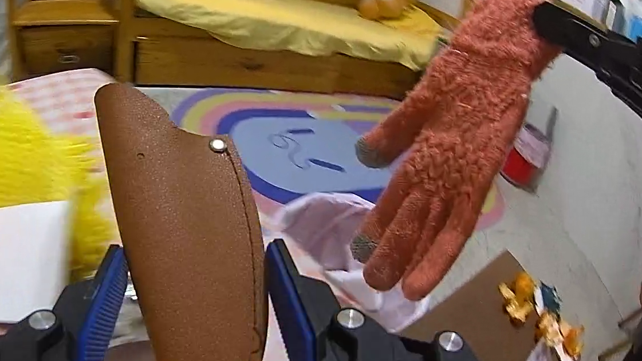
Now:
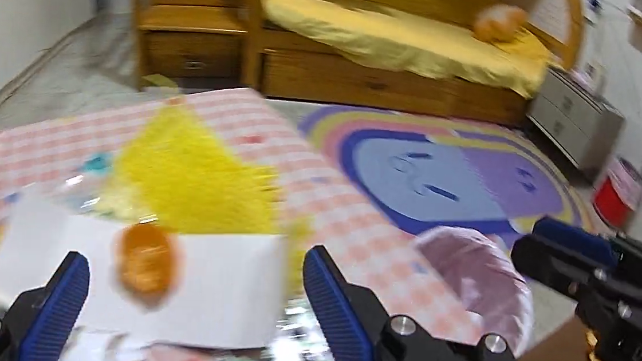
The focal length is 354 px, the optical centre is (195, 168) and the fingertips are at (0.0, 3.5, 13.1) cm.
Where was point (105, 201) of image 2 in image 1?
out of view
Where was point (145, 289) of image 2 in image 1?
out of view
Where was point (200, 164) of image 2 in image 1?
[12, 139]
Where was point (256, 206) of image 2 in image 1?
[62, 177]
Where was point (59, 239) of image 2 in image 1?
out of view
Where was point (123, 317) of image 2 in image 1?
out of view
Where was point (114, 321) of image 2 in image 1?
out of view
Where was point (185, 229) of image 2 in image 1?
out of view
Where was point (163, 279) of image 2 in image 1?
out of view
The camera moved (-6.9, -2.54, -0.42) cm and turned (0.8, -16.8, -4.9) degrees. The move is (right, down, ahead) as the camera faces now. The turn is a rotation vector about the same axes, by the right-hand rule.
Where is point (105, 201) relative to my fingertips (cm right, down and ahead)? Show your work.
In image 1: out of view, so can't triangulate
Estimated depth ≈ 26.4 cm
Right of the camera ≈ -6.9 cm
Down from the camera ≈ 2.5 cm
Offset = (right, down, depth) - fingertips = (-6.9, 2.5, 26.4) - (0.0, 3.5, 13.1) = (-6.9, -1.0, 13.3) cm
Is that point where the fingertips would close? no
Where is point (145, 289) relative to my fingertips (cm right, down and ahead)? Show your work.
In image 1: out of view, so can't triangulate
Estimated depth ≈ 20.9 cm
Right of the camera ≈ -3.1 cm
Down from the camera ≈ 7.5 cm
Offset = (right, down, depth) - fingertips = (-3.1, 7.5, 20.9) - (0.0, 3.5, 13.1) = (-3.1, 4.0, 7.8) cm
Is that point where the fingertips would close? no
